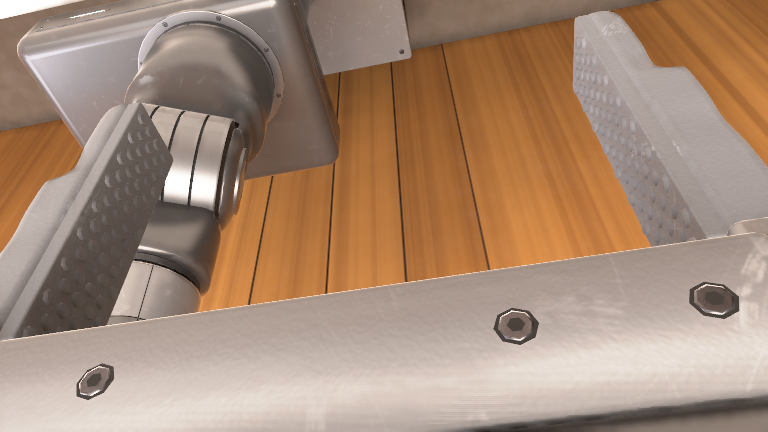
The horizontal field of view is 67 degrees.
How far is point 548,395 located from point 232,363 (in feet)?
0.12

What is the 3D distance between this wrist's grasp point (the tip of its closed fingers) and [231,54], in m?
0.52

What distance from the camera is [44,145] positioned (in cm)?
158.8

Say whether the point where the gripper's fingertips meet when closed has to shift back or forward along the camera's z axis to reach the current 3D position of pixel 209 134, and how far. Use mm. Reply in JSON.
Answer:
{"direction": "forward", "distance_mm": 381}

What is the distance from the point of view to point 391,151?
1.25 meters

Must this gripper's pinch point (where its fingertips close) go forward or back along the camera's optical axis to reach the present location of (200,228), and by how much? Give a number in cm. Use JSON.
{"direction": "forward", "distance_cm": 35.3}

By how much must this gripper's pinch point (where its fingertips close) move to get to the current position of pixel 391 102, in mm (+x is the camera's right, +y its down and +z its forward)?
(25, -242, 1239)

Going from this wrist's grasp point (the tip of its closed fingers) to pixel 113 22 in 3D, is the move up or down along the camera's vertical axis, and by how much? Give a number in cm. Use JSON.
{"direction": "up", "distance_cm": 19.1}

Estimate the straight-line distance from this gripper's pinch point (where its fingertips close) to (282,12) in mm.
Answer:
550

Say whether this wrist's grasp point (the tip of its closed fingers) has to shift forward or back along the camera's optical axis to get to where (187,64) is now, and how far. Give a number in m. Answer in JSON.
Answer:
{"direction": "forward", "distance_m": 0.449}

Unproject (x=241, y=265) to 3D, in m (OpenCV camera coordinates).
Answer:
(-0.269, 0.093, 1.086)

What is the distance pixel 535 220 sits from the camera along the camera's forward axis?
1.02m

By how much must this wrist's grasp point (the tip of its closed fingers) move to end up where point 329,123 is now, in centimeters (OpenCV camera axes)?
(-6.6, -9.2, 62.0)

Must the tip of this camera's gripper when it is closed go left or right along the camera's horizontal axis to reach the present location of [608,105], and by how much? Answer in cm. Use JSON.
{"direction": "right", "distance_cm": 5.3}

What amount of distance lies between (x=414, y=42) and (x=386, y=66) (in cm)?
11.0

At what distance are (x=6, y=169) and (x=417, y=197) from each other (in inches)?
45.27

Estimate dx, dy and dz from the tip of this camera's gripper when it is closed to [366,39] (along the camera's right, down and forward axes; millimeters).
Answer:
(-30, -344, 1076)

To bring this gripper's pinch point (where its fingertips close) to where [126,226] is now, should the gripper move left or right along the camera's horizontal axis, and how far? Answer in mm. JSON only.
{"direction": "left", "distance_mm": 53}

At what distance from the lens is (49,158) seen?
1530mm

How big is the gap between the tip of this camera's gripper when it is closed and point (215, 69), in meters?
0.50
